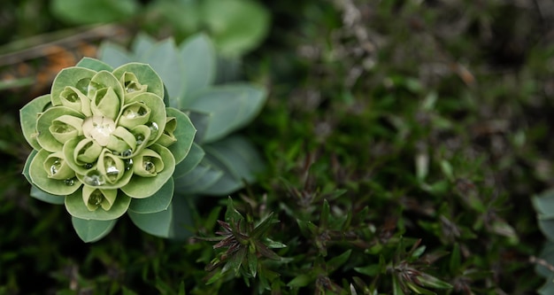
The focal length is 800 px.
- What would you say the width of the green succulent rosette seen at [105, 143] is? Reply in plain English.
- Around 2.1 inches, I'd say.
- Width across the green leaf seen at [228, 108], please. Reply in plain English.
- Just about 0.7 inches.
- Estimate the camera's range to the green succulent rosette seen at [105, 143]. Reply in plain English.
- It's 9.6 inches away.
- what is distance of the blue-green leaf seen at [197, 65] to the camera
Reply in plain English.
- The camera is 12.6 inches from the blue-green leaf seen at [197, 65].
